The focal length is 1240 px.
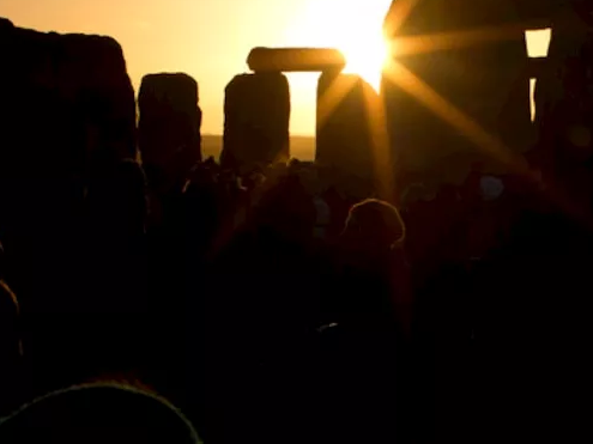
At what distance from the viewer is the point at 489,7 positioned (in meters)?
18.9

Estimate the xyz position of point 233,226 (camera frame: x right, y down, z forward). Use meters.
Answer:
(-0.50, 0.04, 10.14)

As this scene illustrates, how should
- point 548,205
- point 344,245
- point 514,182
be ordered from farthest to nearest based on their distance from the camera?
point 514,182
point 548,205
point 344,245

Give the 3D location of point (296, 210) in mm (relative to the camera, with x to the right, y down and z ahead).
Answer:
(3, -92, 9685)

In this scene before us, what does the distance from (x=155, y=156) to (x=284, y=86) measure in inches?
135

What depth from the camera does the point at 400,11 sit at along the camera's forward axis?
19460mm

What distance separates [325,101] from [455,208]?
14410mm

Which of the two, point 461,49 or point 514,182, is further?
point 461,49

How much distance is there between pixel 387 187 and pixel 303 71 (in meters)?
6.59

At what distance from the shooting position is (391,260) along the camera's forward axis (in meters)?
5.70

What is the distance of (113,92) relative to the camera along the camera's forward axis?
50.1ft

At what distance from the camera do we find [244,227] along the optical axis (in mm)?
9722

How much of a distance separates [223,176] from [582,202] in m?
6.88

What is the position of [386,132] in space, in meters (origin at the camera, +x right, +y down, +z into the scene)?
(1.47, -1.48, 20.49)

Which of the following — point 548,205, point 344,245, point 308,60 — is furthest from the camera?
point 308,60

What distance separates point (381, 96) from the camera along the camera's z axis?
2042 cm

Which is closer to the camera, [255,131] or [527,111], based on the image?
[527,111]

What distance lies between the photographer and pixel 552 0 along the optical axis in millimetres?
18344

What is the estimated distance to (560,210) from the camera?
7801 mm

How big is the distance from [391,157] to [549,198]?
10491 mm

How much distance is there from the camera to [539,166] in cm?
1398

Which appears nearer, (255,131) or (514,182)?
(514,182)

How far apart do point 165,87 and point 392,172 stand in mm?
9733
